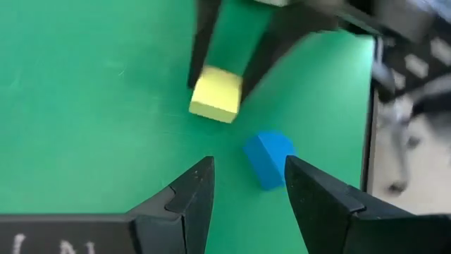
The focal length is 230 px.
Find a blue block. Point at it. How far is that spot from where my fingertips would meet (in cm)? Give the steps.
Where the fingertips would meet: at (248, 168), depth ≈ 11.0 cm
Blue block: at (268, 159), depth ≈ 15.1 cm
Ahead = object depth - fingertip depth = 15.1 - 11.0 = 4.1 cm
Right of the fingertips ≈ 1.7 cm
Down from the fingertips ≈ 0.1 cm
Distance = sqrt(ahead^2 + right^2 + down^2) = sqrt(4.1^2 + 1.7^2 + 0.1^2) = 4.4 cm
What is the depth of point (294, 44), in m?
0.135
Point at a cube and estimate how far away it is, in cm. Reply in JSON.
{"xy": [216, 93], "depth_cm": 15.2}
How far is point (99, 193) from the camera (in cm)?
13.4
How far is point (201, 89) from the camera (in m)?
0.148
